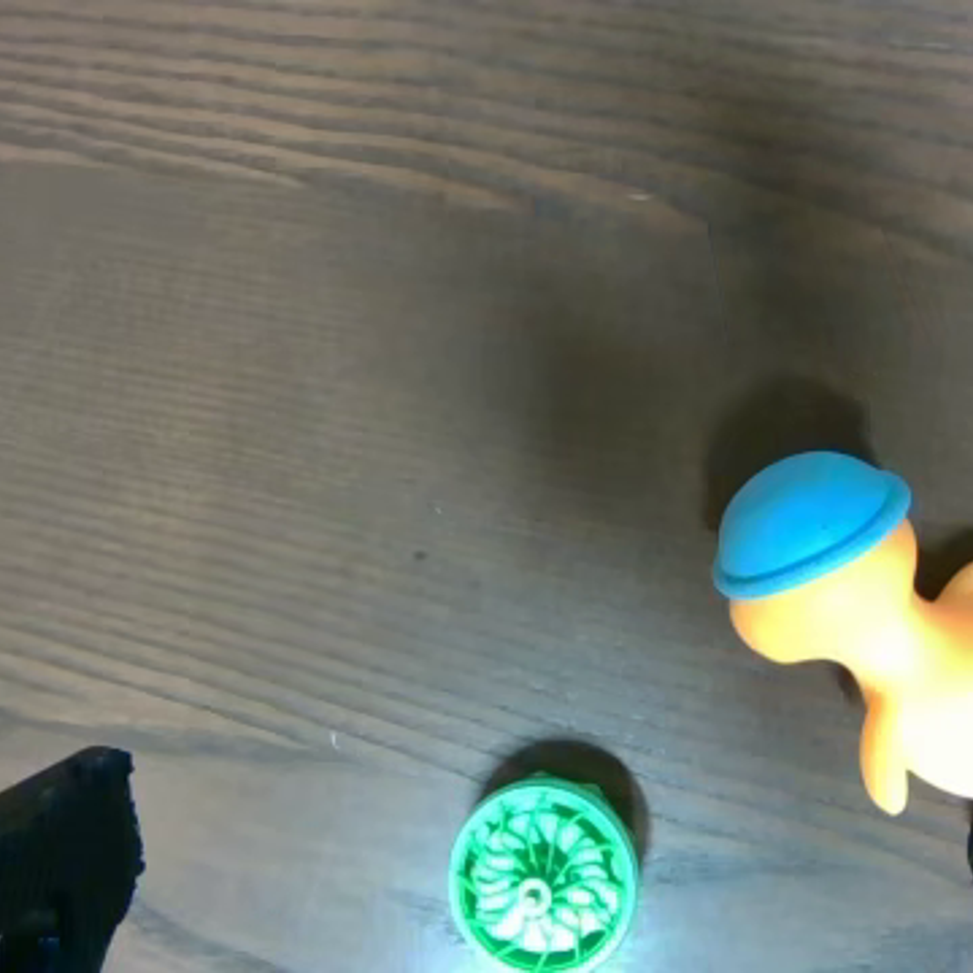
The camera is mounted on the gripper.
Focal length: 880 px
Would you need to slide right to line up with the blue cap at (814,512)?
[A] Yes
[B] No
[A]
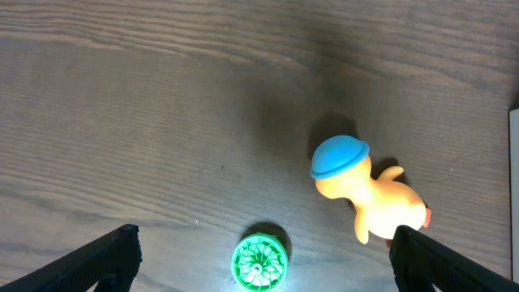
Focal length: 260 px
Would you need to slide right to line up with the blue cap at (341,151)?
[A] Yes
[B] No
[A]
